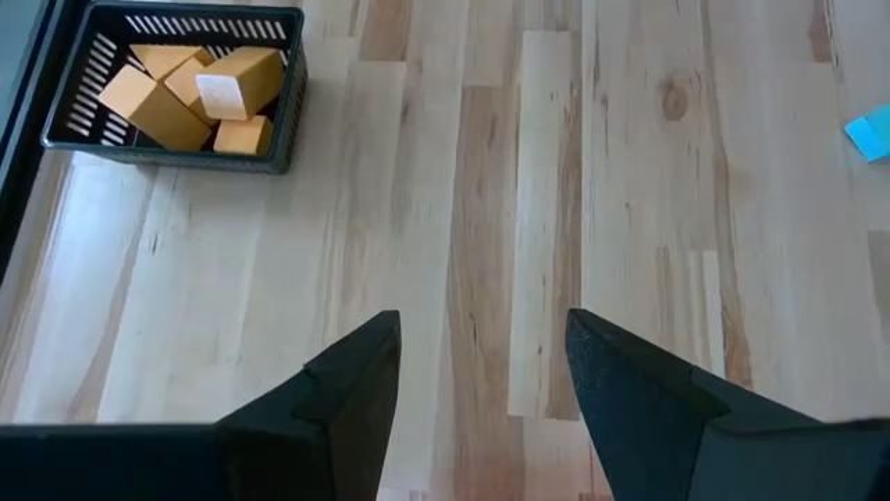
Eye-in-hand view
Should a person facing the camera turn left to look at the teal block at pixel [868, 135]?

yes

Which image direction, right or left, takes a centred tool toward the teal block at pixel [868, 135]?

right

